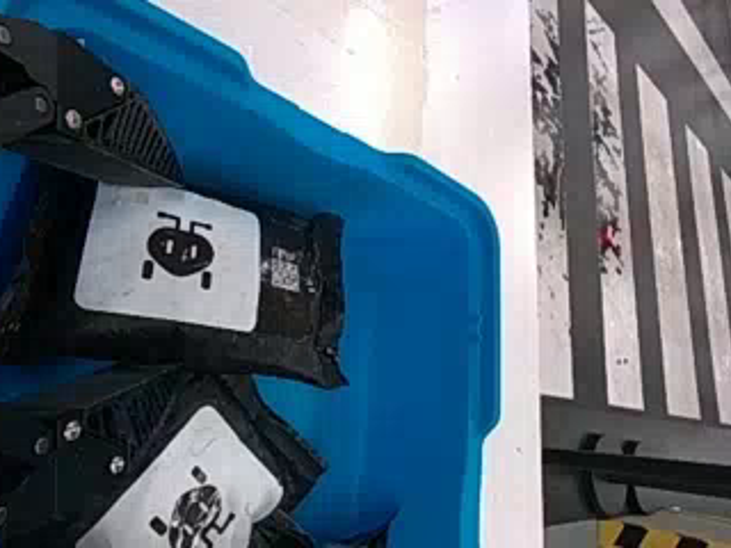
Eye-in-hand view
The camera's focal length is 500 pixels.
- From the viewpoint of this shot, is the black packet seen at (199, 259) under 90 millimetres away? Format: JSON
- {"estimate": false}
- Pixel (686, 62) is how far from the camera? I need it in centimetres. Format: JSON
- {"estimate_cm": 434.1}
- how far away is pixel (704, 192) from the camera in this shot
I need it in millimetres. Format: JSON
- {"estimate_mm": 4065}
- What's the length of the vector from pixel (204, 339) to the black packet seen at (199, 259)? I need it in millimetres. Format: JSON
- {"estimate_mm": 30}
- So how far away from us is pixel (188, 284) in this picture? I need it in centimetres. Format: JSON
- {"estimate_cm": 18.2}
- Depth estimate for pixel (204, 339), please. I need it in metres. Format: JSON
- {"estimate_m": 0.183}
